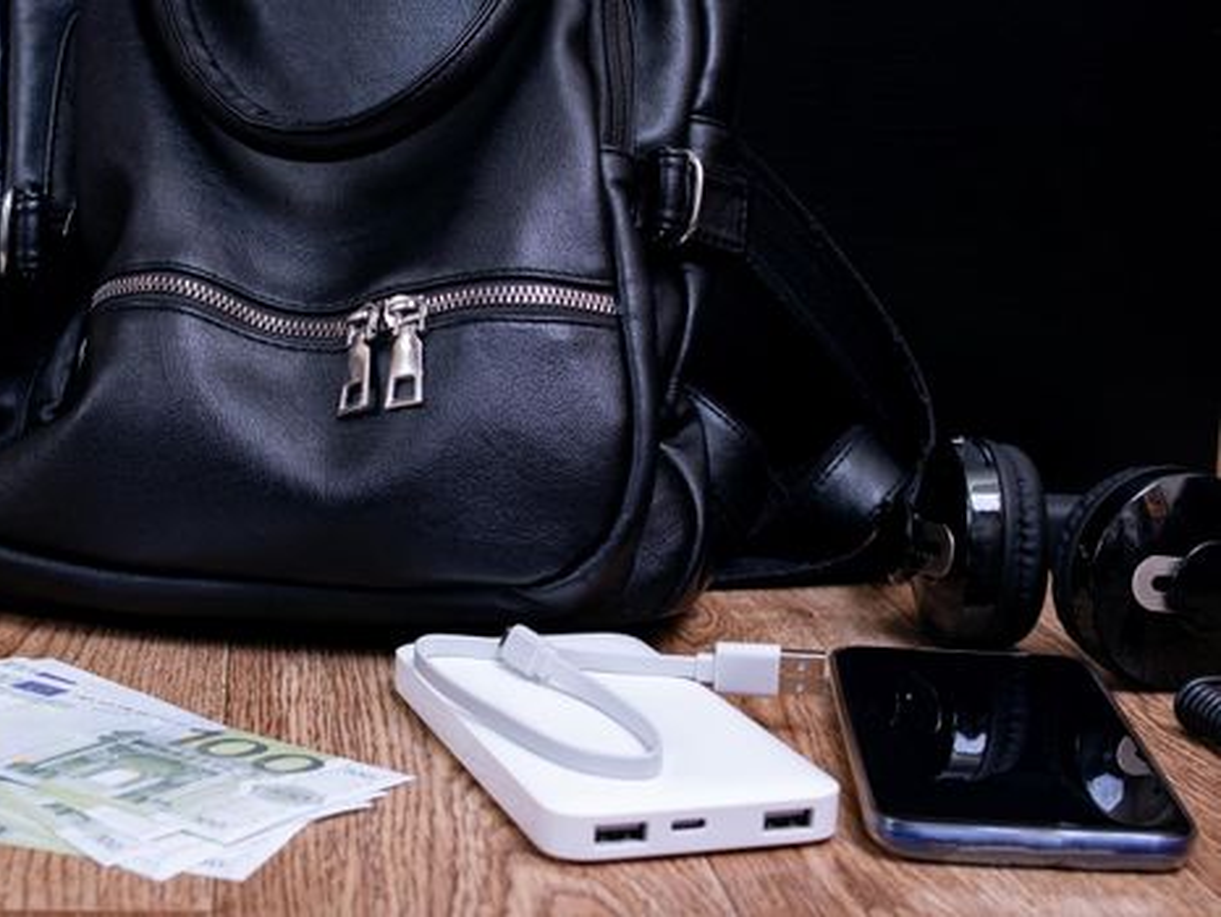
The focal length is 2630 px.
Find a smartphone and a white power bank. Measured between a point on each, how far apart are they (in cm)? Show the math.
Smartphone: pixel (1002, 761), depth ≈ 63.5 cm
White power bank: pixel (627, 813), depth ≈ 59.5 cm
Gap across the image ≈ 9.2 cm
Depth gap = 63.5 - 59.5 = 4.0 cm
Distance = √(gap across the image² + depth gap²) = √(9.2² + 4.0²) = 10.0 cm
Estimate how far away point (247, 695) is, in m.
0.70
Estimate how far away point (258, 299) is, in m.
0.75
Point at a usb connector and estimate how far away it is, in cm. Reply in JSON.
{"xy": [761, 669], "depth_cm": 70.4}
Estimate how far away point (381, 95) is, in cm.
74.5
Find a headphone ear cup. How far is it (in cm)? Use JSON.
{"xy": [986, 548], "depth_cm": 74.1}
